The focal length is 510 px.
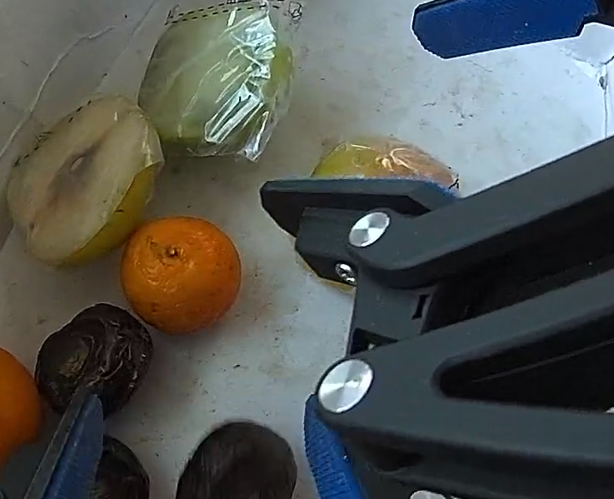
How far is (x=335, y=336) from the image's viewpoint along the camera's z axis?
174 millimetres

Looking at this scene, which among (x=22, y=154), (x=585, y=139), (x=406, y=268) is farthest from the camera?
(x=585, y=139)

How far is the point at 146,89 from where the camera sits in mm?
178

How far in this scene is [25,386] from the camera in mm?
133

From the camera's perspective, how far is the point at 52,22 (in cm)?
16.0

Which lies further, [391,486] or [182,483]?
[182,483]

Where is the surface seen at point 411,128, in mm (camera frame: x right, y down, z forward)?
(45, -51, 211)

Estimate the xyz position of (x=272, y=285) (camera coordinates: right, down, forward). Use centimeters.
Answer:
(-1.2, 1.2, 17.8)

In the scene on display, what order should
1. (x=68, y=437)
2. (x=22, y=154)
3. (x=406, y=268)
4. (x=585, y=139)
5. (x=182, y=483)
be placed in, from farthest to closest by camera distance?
1. (x=585, y=139)
2. (x=22, y=154)
3. (x=182, y=483)
4. (x=68, y=437)
5. (x=406, y=268)

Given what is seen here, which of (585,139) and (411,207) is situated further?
(585,139)

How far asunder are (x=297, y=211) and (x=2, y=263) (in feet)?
0.419

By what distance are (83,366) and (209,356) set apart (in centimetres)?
4.3

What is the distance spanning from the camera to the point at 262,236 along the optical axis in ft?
0.604

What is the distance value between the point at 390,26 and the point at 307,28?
0.042 meters

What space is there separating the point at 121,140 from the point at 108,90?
2.54 inches

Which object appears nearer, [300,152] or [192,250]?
[192,250]

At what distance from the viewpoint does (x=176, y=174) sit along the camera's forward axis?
0.620ft

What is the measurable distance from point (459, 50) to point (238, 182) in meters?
0.095

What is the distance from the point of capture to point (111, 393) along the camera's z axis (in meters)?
0.138

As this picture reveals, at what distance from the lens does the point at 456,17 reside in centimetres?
13.0

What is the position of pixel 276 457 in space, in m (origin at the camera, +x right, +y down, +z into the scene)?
(-0.007, 0.058, 0.136)

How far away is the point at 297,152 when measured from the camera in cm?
20.0
